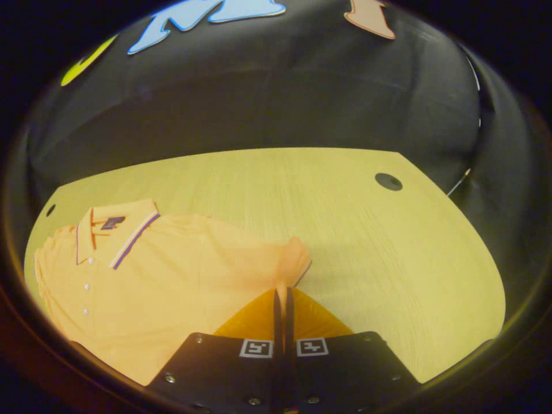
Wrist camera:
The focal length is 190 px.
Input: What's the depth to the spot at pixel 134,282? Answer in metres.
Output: 0.129 metres
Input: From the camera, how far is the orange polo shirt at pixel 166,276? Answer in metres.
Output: 0.142 metres
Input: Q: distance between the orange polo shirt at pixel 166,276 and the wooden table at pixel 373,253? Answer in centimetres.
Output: 21.6 centimetres
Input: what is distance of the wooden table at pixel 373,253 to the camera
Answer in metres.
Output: 0.173 metres
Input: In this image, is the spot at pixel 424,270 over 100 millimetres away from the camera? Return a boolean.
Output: true
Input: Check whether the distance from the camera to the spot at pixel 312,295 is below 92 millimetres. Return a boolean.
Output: false
